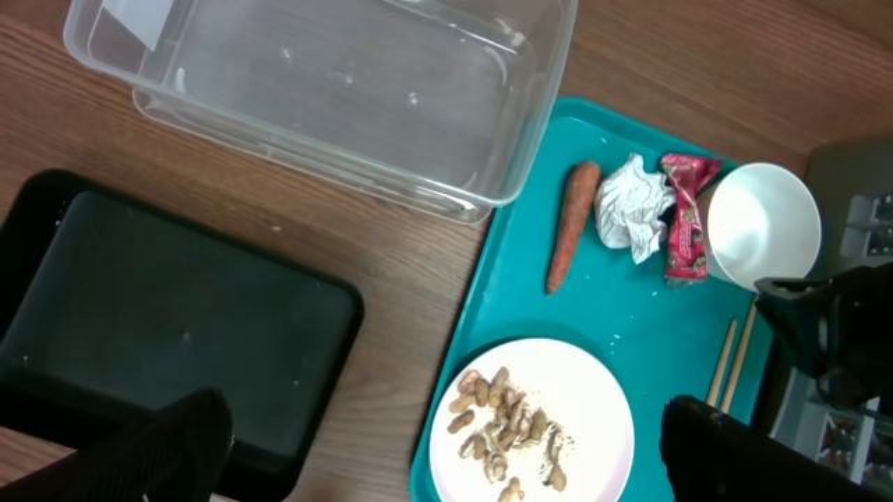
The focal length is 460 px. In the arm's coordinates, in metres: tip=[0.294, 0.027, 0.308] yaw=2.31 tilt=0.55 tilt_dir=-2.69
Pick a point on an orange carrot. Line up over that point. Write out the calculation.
Orange carrot: pixel (583, 179)
Spot straight below the gripper: (386, 313)
Error right in the picture ≈ 0.173 m
Error up in the picture ≈ 0.122 m
Picture right, in the arm's axes = (cos(yaw), sin(yaw)) = (cos(2.31), sin(2.31)) = (-0.674, 0.739)
Picture up, in the arm's axes = (-sin(yaw), cos(yaw)) = (-0.739, -0.674)
Move = error right × picture right + error up × picture up = 0.173 × (-0.674, 0.739) + 0.122 × (-0.739, -0.674) = (-0.207, 0.046) m
New position = tip + move = (0.294, 0.027) + (-0.207, 0.046) = (0.087, 0.073) m
Distance to move = √((-0.207)² + 0.046²) = 0.212 m
Lined up before the move (within 0.02 m)? 0.212 ≥ 0.02, so no
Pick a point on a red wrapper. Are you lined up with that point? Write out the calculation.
Red wrapper: pixel (689, 169)
Spot straight below the gripper: (386, 313)
Error right in the picture ≈ 0.277 m
Error up in the picture ≈ 0.136 m
Picture right, in the arm's axes = (cos(yaw), sin(yaw)) = (cos(2.31), sin(2.31)) = (-0.674, 0.739)
Picture up, in the arm's axes = (-sin(yaw), cos(yaw)) = (-0.739, -0.674)
Move = error right × picture right + error up × picture up = 0.277 × (-0.674, 0.739) + 0.136 × (-0.739, -0.674) = (-0.287, 0.113) m
New position = tip + move = (0.294, 0.027) + (-0.287, 0.113) = (0.007, 0.140) m
Distance to move = √((-0.287)² + 0.113²) = 0.308 m
Lined up (within 0.02 m)? 0.308 ≥ 0.02, so no
